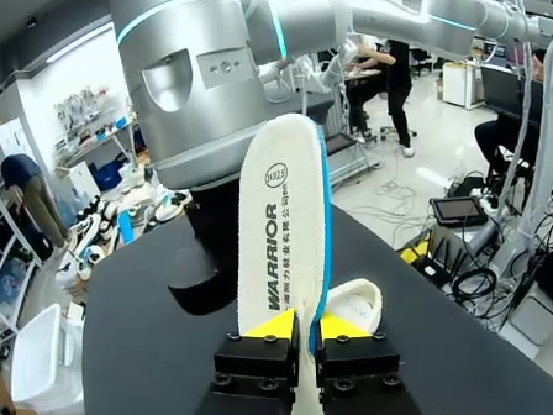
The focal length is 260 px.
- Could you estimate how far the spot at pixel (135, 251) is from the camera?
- Estimated at 65.0 centimetres.
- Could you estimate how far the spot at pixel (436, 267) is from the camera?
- Estimated at 105.9 centimetres.
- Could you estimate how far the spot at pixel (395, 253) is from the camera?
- Estimated at 43.1 centimetres.
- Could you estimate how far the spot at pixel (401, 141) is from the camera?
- Estimated at 215.2 centimetres.
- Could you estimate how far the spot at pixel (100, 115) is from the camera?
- Estimated at 343.3 centimetres.
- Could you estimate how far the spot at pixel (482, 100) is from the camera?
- Estimated at 297.7 centimetres.
